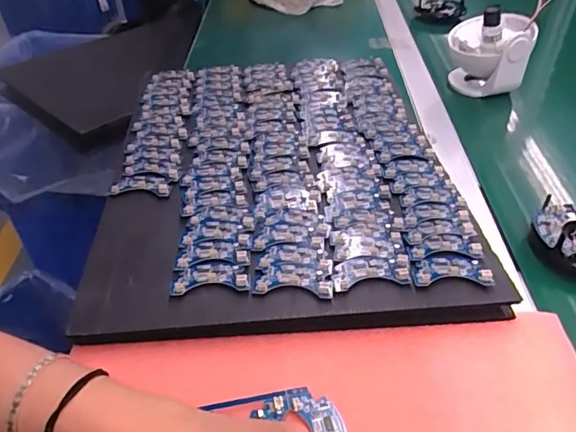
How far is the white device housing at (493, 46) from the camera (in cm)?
74.9
